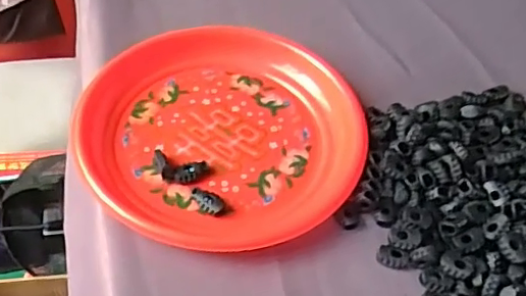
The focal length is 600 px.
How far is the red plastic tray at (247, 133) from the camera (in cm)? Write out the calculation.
Edges: (70, 138), (367, 138)
Actual size ≈ 23.5 cm
Apparent size = 367 − 70 = 297 px
Distance from the camera = focal length × actual size ÷ apparent size = 600 × 23.5 ÷ 297 = 47.5 cm
